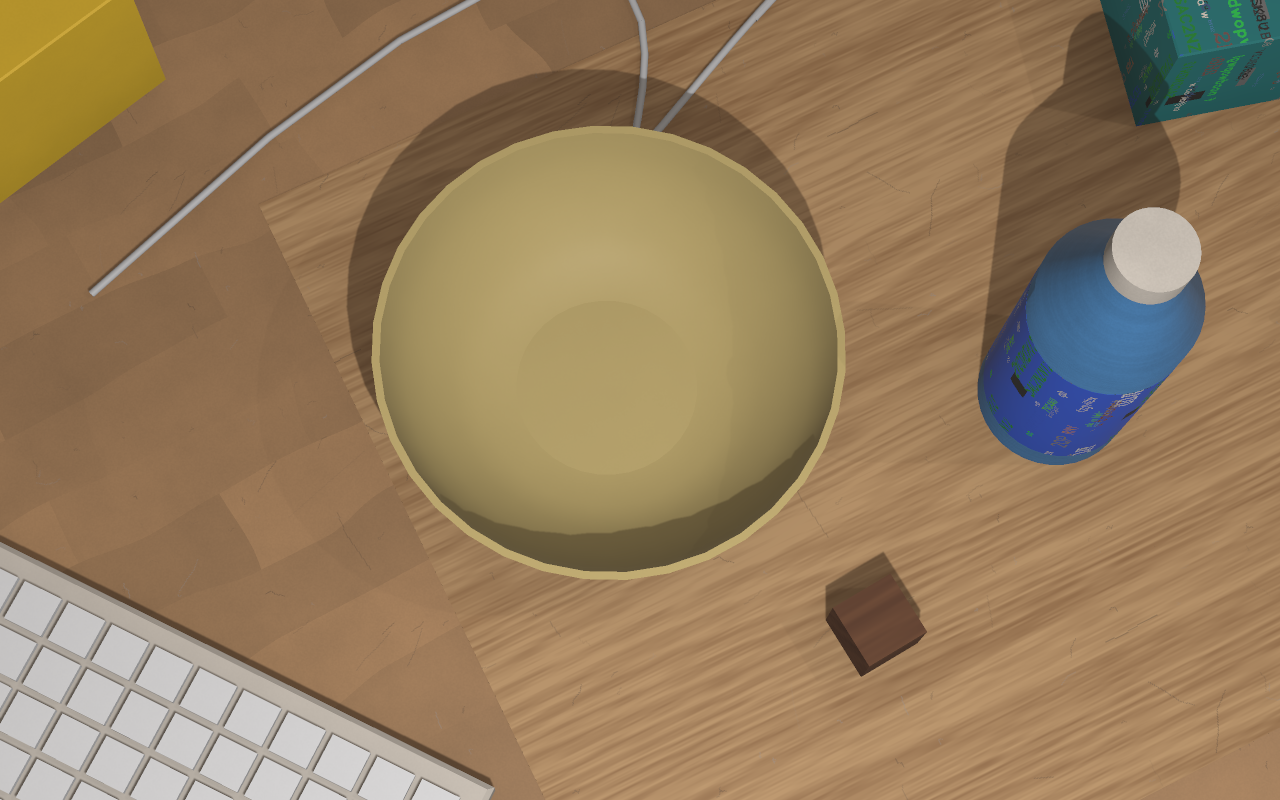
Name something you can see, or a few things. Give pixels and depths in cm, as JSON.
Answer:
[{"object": "bottle", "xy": [1093, 335], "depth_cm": 82.3}, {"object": "cube", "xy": [875, 625], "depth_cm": 90.6}]

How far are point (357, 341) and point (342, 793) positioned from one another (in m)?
0.183

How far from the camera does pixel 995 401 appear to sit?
0.931 metres

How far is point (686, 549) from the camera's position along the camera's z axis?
90.1cm

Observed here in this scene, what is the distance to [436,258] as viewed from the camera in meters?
0.928

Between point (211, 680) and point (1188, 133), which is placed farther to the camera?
point (1188, 133)

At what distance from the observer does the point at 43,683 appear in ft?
2.954

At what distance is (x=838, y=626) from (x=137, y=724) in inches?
10.60

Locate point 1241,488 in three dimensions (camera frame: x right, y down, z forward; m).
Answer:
(0.241, 0.035, 0.953)

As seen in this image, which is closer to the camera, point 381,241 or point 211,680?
point 211,680

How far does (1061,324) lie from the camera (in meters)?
0.831

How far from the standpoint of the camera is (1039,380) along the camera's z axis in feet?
2.859

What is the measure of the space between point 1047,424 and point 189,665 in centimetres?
33.9

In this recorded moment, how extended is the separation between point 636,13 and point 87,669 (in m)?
0.350

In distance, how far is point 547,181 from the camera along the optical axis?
0.939 m

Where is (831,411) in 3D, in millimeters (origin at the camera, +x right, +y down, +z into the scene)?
(72, 4, 894)

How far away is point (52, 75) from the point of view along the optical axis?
2.996 ft
